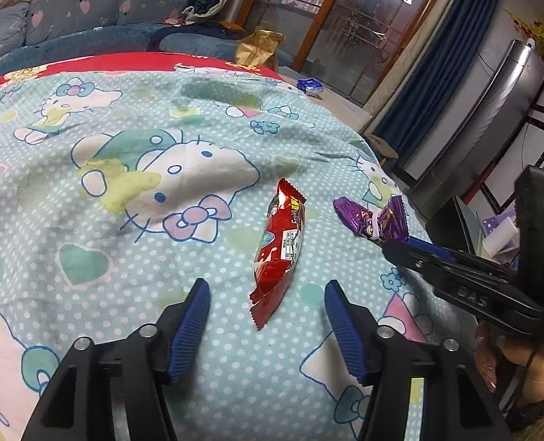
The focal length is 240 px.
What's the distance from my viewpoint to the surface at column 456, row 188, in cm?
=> 143 centimetres.
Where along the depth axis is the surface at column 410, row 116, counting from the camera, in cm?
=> 153 centimetres.
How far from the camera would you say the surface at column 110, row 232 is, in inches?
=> 4 inches.
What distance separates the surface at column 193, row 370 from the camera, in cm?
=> 9 centimetres.
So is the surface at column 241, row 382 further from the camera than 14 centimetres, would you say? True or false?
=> False.
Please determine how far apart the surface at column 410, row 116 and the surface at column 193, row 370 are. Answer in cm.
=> 204 centimetres.
